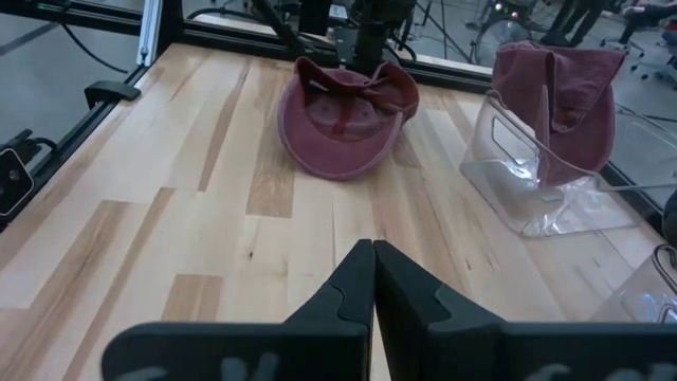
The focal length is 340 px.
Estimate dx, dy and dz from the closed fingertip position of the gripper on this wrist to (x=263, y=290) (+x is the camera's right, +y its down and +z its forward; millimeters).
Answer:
(-73, 62, 172)

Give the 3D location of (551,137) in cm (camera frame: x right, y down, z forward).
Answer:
(29.3, -7.6, 46.9)

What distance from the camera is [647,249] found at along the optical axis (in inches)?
16.79

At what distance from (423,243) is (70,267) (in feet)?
1.021

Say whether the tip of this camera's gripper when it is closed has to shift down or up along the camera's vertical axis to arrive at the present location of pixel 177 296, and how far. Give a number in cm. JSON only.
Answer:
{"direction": "down", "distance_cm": 6.2}

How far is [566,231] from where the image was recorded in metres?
0.419

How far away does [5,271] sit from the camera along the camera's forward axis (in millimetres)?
251

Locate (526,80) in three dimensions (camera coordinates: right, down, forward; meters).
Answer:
(0.227, -0.135, 0.413)

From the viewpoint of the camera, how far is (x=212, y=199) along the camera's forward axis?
345 mm

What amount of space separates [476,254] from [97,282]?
0.345m

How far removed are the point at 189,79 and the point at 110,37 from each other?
7.70 inches

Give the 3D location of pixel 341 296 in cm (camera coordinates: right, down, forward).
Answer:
(0.0, 2.1, 6.8)

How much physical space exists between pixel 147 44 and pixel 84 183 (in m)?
0.305

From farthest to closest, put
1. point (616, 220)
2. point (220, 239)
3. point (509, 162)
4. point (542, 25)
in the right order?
point (542, 25) → point (616, 220) → point (509, 162) → point (220, 239)

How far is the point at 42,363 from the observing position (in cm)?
21.3

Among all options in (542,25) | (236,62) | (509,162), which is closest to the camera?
(509,162)

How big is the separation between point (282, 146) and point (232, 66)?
0.241m

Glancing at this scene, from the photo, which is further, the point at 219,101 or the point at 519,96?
the point at 219,101

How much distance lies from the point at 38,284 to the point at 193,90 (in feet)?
1.081

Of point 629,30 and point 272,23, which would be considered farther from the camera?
point 629,30

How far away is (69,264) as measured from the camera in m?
0.264

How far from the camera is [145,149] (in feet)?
1.248

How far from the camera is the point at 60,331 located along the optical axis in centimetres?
22.8

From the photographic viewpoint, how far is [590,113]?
0.463 m

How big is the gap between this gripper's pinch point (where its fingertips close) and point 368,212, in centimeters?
26.9

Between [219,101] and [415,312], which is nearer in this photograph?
[415,312]

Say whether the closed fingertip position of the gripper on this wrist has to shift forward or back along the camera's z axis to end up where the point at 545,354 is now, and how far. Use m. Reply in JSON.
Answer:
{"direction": "back", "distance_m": 0.073}
